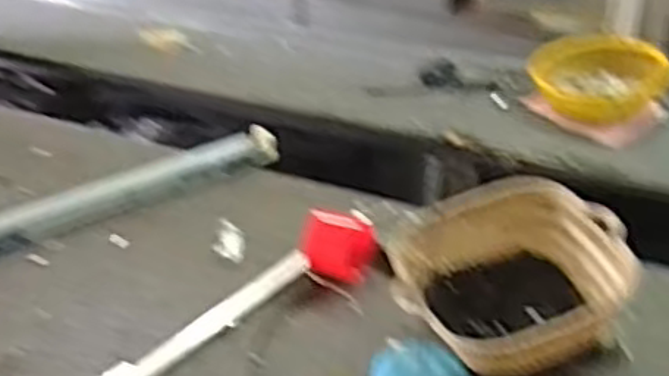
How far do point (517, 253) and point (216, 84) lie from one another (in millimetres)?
991

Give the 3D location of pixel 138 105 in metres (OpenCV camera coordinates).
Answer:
(-0.568, -0.241, 2.631)

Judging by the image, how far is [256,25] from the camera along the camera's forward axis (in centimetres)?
239.7

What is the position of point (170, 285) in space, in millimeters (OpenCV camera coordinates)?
(-181, 108, 1002)

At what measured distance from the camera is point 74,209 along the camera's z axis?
113.7 cm

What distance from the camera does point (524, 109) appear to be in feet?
5.831

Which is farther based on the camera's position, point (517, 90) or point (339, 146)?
point (339, 146)

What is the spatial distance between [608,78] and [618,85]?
25 mm

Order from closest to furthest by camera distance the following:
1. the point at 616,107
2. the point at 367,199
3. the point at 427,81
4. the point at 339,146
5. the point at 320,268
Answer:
1. the point at 320,268
2. the point at 367,199
3. the point at 616,107
4. the point at 427,81
5. the point at 339,146

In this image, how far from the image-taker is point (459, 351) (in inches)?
32.04

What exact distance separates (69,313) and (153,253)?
0.150 meters

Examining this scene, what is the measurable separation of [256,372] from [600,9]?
1363 millimetres

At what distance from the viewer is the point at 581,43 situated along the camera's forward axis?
1.801 meters

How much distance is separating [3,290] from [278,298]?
0.991ft

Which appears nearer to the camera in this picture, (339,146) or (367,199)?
(367,199)

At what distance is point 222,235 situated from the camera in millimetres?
1051

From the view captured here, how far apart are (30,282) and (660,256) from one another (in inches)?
44.65

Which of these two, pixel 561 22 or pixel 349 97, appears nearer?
pixel 349 97

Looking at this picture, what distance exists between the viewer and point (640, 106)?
5.514 feet

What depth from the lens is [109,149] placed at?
1.379 meters

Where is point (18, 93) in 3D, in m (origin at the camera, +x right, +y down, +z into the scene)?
(-0.959, -0.287, 2.764)

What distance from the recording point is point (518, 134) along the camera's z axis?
1.662m

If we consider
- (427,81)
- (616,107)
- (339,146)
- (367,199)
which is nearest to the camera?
(367,199)
